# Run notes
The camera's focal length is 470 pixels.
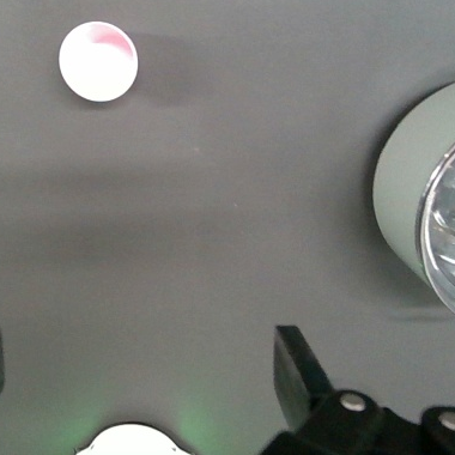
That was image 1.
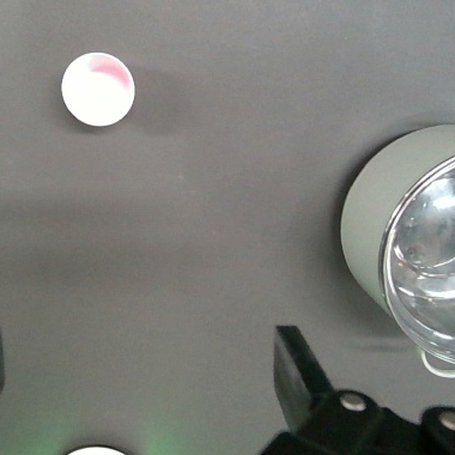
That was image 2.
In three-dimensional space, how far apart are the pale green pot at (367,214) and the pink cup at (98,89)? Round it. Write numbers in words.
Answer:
thirty-four centimetres
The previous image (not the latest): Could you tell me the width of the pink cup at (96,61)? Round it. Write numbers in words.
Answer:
eight centimetres
